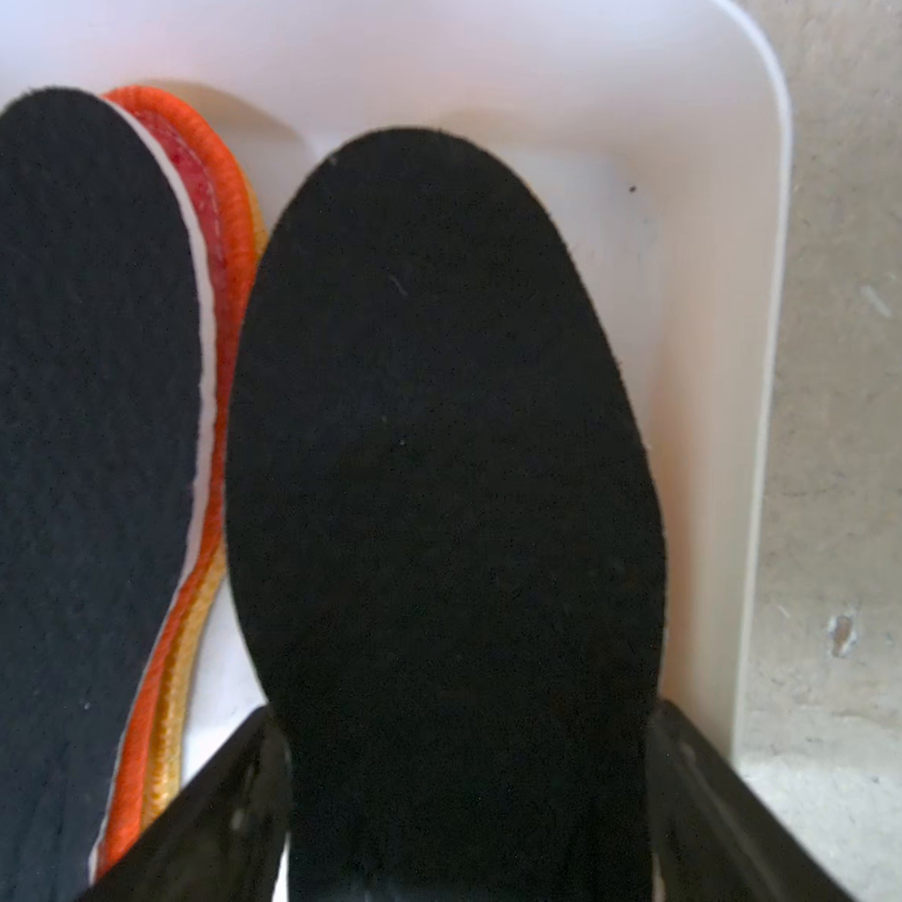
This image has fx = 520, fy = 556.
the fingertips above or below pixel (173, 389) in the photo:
below
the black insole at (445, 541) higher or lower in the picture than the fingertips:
higher
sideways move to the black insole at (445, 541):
0.003 meters left
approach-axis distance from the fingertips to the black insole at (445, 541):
0.012 meters
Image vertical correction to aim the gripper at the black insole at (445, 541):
up
